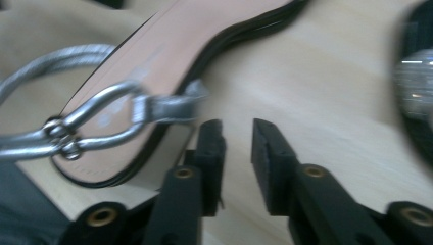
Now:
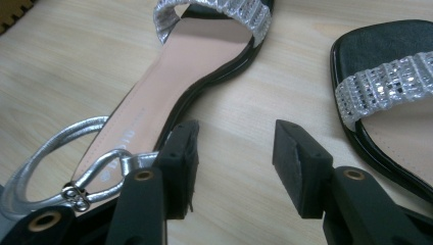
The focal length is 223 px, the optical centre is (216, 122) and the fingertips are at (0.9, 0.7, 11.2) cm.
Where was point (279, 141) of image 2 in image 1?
[419, 141]
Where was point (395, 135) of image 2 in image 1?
out of view
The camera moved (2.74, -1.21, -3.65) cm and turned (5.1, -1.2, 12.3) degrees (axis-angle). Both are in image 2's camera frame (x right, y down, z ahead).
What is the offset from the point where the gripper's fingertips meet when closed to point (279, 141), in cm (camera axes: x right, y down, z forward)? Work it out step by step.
In image 1: (419, 141)
Lens distortion: small
With the camera's turn undone = (419, 141) rotated by (-5.1, 1.2, -12.3) degrees = (430, 116)
Parallax in x = 430 − 279 = 151 px
Pixels from centre = 430 − 216 = 214 px
Depth = (focal length × move right − pixels from centre × move ahead) / parallax = (223 × 2.74 − 214 × (-3.65)) / 151 = (611.02 − (-781.1)) / 151 = 1392.12 / 151 = 9.2 cm
Right of the camera = (x − centre x) × depth / focal length = (279 − 216) × 9.2 / 223 = 2.6 cm
Down from the camera = (y − centre y) × depth / focal length = (141 − 122) × 9.2 / 223 = 0.8 cm
From the fingertips = (right, down, depth) − fingertips = (2.6, 0.8, 9.2) − (0.9, 0.7, 11.2) = (1.7, 0.1, -2.0) cm
Between the fingers? yes
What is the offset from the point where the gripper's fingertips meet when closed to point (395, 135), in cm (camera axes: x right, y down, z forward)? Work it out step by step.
In image 1: out of view, so can't triangulate
Depth ≈ 14.5 cm
Right of the camera ≈ 11.8 cm
Down from the camera ≈ 0.9 cm
From the fingertips = (right, down, depth) − fingertips = (11.8, 0.9, 14.5) − (0.9, 0.7, 11.2) = (10.9, 0.2, 3.3) cm
Between the fingers? no
